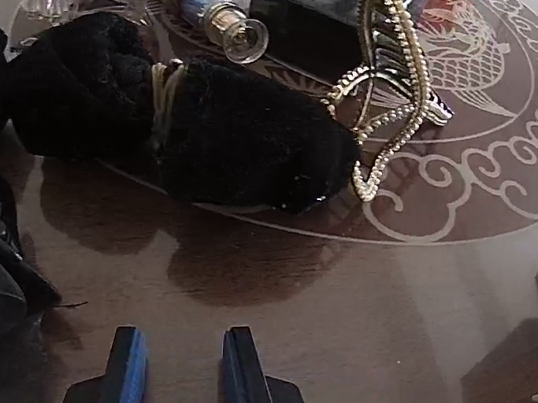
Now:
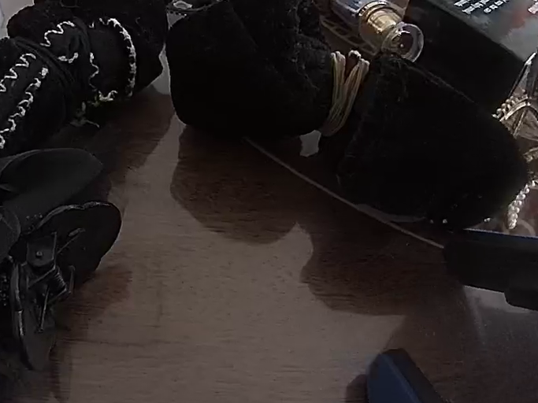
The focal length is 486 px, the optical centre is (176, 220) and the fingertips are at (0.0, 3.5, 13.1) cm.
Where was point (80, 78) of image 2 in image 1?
out of view
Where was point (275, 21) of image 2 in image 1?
[85, 48]
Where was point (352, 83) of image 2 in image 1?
[169, 90]
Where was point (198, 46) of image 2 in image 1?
[24, 85]
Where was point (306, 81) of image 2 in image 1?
[121, 97]
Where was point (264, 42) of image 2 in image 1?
[78, 69]
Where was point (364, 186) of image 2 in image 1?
[185, 186]
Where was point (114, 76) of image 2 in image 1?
out of view
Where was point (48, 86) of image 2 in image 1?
out of view
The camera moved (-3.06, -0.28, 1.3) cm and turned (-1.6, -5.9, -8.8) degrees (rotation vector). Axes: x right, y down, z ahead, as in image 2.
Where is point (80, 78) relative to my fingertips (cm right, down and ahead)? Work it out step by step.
In image 1: out of view, so can't triangulate
Depth by eye ≈ 13.9 cm
Right of the camera ≈ -2.9 cm
Down from the camera ≈ -4.3 cm
Offset = (right, down, depth) − fingertips = (-2.9, -4.3, 13.9) − (0.0, 3.5, 13.1) = (-2.9, -7.8, 0.8) cm
If I closed now, would that point be between the fingertips? no
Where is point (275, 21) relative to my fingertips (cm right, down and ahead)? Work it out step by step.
In image 1: (85, 48)
Lens distortion: too large to triangulate
Depth by eye ≈ 12.0 cm
Right of the camera ≈ 2.6 cm
Down from the camera ≈ -5.3 cm
Offset = (right, down, depth) − fingertips = (2.6, -5.3, 12.0) − (0.0, 3.5, 13.1) = (2.6, -8.8, -1.1) cm
If I closed now, would that point be between the fingertips? no
